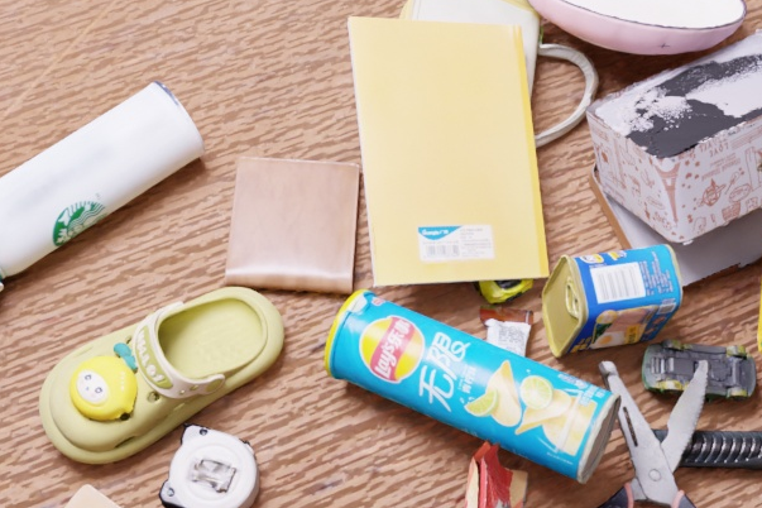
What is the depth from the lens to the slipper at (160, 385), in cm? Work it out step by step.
Edge pixels: (46, 436), (276, 308)
True size parallel to the image plane ≈ 19.2 cm
Size in pixels = √((276 - 46)² + (436 - 308)²) = 263 px
Focal length ≈ 1160 px
Depth = focal length · true size / size in pixels = 1160 · 19.2 / 263 = 84.7 cm
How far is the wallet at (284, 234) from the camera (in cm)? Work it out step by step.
Edge pixels: (292, 159), (292, 290)
True size parallel to the image plane ≈ 10.5 cm
Size in pixels = 290 - 159 = 131 px
Depth = focal length · true size / size in pixels = 1160 · 10.5 / 131 = 93.0 cm
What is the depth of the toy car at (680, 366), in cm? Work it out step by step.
Edge pixels: (641, 365), (756, 373)
True size parallel to the image plane ≈ 9.0 cm
Size in pixels = √((756 - 641)² + (373 - 365)²) = 115 px
Depth = focal length · true size / size in pixels = 1160 · 9.0 / 115 = 90.8 cm
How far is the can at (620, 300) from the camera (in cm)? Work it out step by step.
Edge pixels: (541, 310), (681, 285)
True size parallel to the image plane ≈ 10.9 cm
Size in pixels = √((681 - 541)² + (310 - 285)²) = 142 px
Depth = focal length · true size / size in pixels = 1160 · 10.9 / 142 = 89.0 cm
